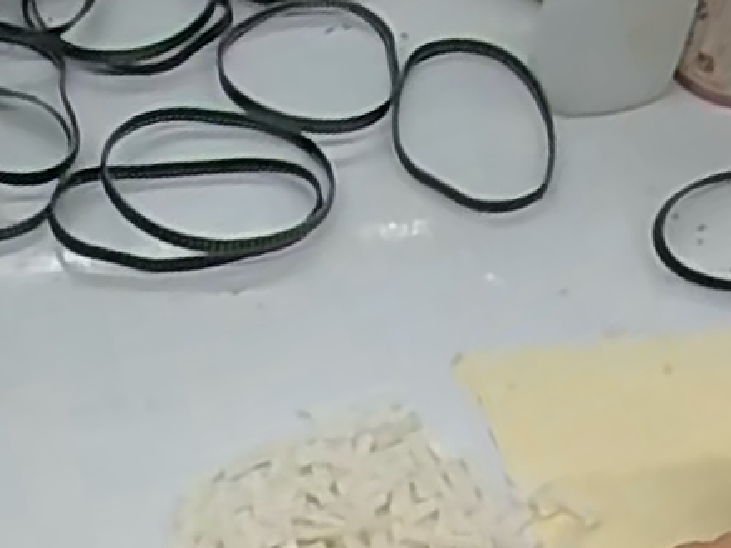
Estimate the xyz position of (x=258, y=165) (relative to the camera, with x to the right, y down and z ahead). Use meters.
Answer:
(-0.030, -0.031, 0.324)

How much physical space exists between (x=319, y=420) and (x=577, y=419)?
6.3 centimetres

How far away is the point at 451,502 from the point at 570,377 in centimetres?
5.2

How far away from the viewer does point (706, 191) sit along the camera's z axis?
339 mm

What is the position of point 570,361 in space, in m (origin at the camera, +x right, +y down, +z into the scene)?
(0.052, 0.022, 0.300)

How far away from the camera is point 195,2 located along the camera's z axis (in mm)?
367

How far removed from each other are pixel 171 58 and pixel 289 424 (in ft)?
0.431

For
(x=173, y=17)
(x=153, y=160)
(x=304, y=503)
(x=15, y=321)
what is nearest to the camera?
(x=304, y=503)

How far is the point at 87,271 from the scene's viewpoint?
299 millimetres

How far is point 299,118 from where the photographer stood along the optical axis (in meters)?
0.337

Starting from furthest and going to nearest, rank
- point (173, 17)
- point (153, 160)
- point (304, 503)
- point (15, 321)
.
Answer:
1. point (173, 17)
2. point (153, 160)
3. point (15, 321)
4. point (304, 503)

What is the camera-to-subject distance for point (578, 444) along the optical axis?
28.4cm

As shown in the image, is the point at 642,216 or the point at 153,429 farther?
the point at 642,216

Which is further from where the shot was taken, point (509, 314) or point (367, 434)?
point (509, 314)

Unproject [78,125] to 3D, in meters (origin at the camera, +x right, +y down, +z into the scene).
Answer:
(-0.081, -0.042, 0.326)

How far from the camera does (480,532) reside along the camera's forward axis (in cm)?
26.1

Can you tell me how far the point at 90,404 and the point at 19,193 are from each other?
0.220 feet

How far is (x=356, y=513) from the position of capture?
256mm

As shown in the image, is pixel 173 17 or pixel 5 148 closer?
pixel 5 148

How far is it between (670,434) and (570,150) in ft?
0.308

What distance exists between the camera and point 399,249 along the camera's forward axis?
0.317 m

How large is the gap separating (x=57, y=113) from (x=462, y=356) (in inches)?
5.35

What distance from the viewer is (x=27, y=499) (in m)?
0.262
